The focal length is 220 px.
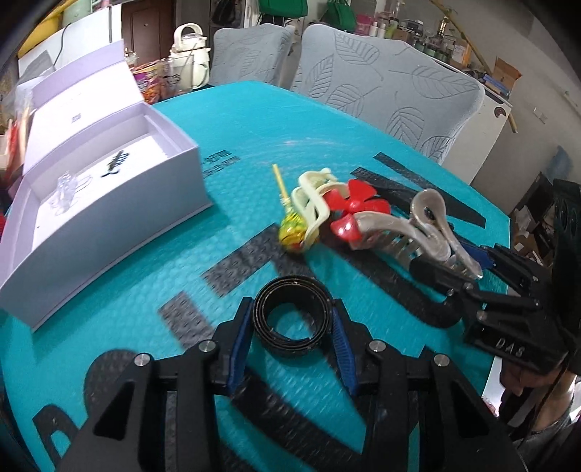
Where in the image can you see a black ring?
(292, 321)

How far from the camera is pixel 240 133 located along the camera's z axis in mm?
264

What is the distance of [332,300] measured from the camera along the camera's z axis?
0.11m

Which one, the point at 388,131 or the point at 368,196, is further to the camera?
the point at 388,131

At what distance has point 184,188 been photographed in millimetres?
151

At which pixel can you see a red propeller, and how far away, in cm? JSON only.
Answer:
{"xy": [354, 210], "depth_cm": 15.2}

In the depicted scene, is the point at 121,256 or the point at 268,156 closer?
the point at 121,256

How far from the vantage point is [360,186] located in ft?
0.53

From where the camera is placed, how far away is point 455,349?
0.400 ft

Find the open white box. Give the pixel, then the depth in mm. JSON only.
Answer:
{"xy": [163, 189], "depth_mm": 136}

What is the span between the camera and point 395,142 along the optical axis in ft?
0.95

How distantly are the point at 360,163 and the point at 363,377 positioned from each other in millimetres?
242

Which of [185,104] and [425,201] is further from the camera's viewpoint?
[185,104]

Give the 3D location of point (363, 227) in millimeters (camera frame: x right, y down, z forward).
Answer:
(49, -12, 140)

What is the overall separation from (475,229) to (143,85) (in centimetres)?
64.2

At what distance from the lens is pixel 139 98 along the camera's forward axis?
215 mm

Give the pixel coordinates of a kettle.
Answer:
(189,58)

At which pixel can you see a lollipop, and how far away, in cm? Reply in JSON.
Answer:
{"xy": [290, 236], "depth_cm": 14.6}

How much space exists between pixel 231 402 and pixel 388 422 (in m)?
0.09

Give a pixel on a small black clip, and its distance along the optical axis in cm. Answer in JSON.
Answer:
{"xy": [116, 163], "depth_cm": 21.0}

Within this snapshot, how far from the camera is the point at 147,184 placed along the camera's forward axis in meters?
0.12

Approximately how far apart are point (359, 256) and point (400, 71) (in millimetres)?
461

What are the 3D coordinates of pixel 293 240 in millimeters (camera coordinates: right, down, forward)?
(3, -3, 147)
